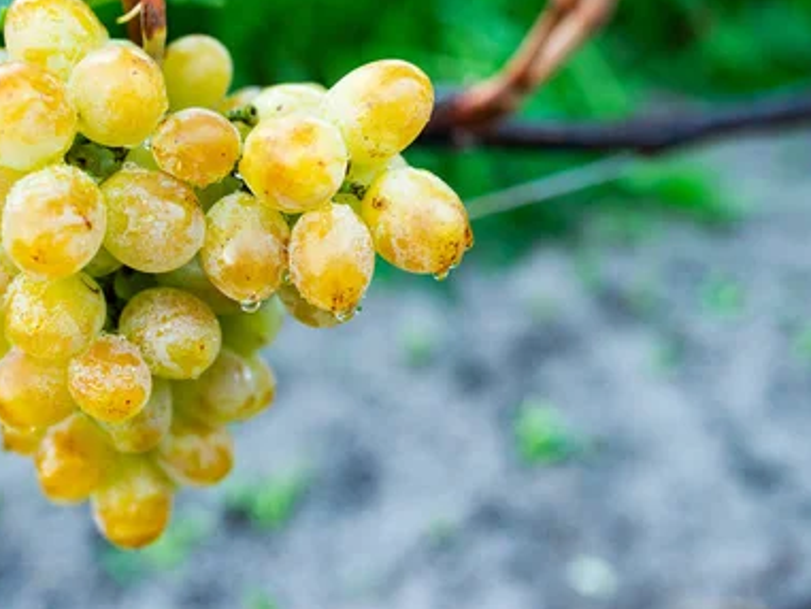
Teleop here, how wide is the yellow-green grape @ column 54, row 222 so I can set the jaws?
Maybe 0.020 m.
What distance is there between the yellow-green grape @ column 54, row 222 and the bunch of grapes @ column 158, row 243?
About 0.022 m apart.
